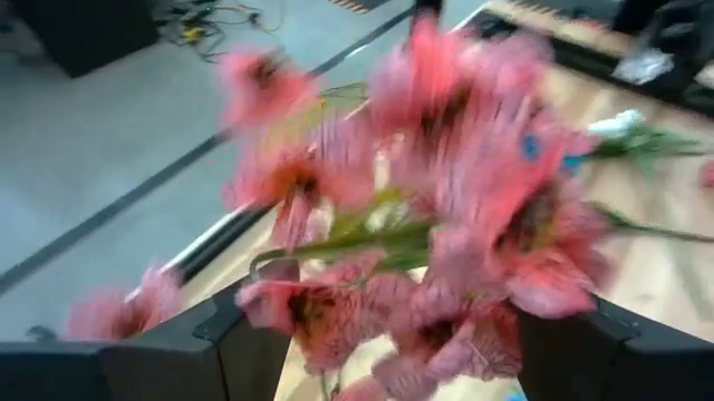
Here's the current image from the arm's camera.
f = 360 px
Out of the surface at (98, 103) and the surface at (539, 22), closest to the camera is the surface at (539, 22).
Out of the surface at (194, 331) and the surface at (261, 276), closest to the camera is the surface at (194, 331).
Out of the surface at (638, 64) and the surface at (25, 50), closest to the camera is the surface at (638, 64).
